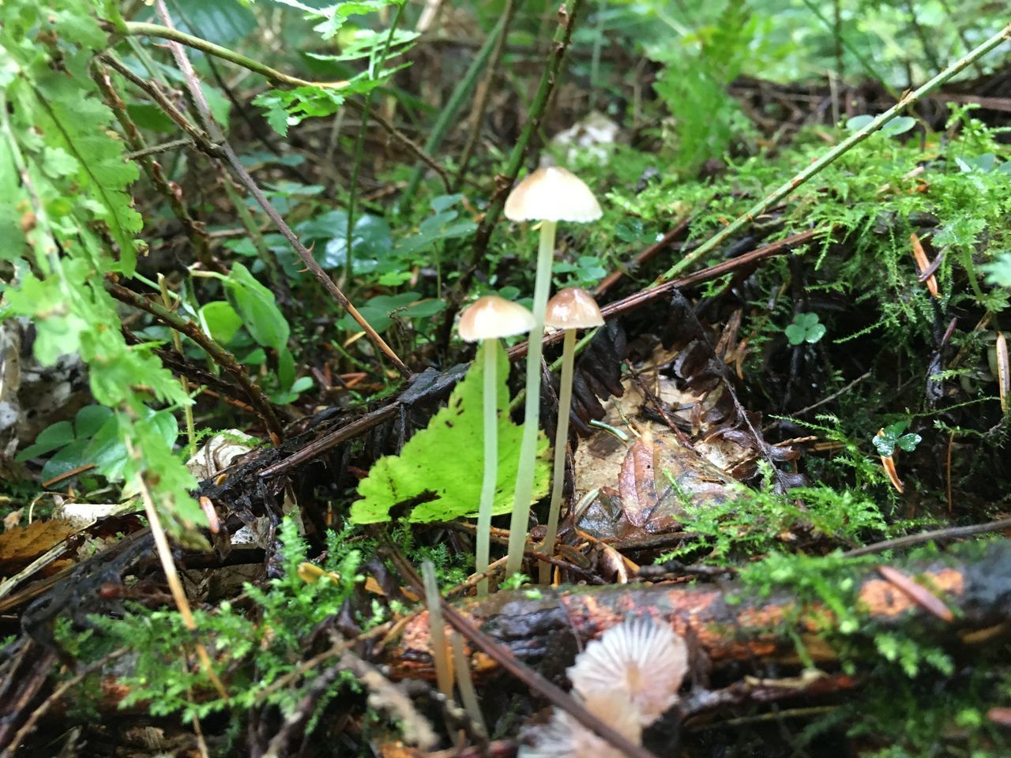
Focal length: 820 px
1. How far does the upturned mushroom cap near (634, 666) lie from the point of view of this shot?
14.2 centimeters
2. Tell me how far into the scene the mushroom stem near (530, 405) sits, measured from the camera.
17.3 centimeters
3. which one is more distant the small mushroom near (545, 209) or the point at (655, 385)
the point at (655, 385)
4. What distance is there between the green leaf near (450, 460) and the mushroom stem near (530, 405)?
2.1 centimeters
